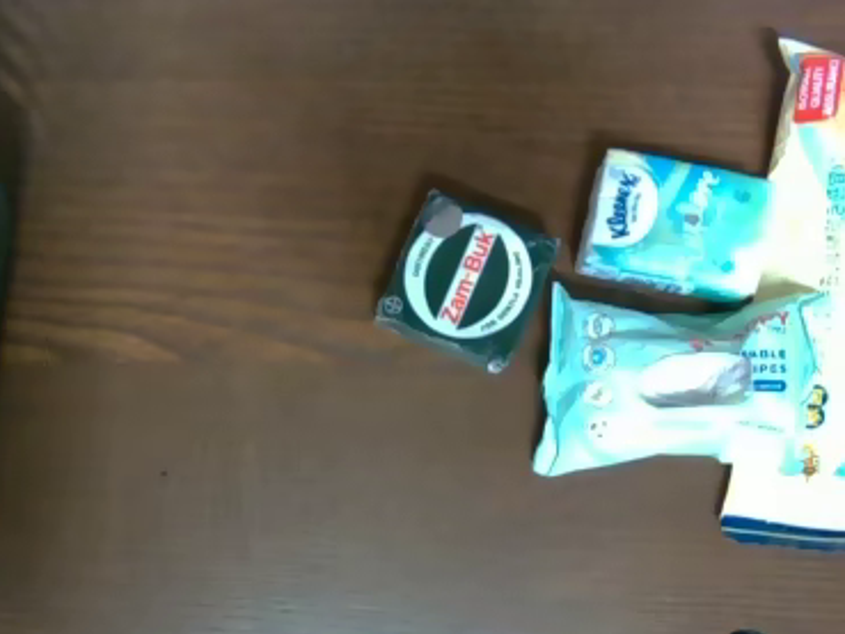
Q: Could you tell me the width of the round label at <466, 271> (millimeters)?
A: Probably around 56 millimeters.
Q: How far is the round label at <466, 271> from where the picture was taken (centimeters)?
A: The round label at <466, 271> sits about 32.6 centimeters away.
